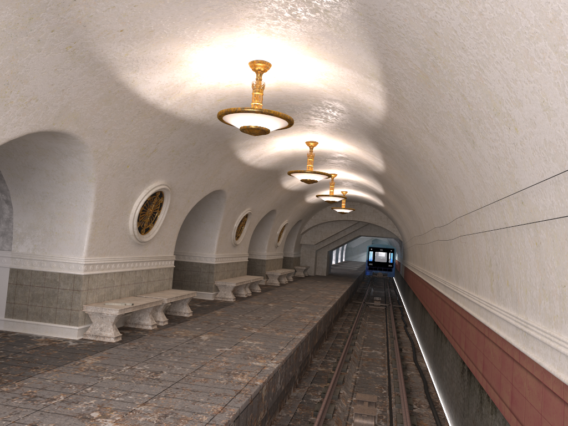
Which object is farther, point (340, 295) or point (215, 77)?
point (340, 295)

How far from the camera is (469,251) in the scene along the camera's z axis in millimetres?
6201

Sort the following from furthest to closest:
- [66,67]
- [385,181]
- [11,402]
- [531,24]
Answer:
[385,181]
[66,67]
[11,402]
[531,24]

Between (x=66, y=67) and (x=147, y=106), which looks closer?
(x=66, y=67)

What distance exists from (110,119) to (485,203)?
4780mm

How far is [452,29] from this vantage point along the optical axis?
3182 millimetres

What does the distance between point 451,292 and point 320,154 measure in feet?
18.8

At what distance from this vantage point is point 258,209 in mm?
15947

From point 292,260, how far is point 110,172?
715 inches

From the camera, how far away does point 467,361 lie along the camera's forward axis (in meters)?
6.28

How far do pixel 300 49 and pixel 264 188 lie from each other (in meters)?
9.04

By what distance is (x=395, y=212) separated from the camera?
18.4 meters

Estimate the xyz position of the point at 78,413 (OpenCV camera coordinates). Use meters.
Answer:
(-1.87, 1.83, 4.48)

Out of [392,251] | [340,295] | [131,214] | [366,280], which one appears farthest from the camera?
[366,280]

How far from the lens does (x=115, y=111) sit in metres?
6.52

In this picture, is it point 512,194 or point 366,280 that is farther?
point 366,280

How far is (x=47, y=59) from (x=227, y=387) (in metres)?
4.00

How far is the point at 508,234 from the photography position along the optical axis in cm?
420

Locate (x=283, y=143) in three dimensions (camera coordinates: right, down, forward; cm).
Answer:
(-1, -157, 1120)

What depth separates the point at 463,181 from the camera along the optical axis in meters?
5.37

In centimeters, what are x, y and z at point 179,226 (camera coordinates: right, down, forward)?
(-227, 28, 1074)

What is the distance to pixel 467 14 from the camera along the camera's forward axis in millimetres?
2878

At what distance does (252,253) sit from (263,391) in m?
13.5
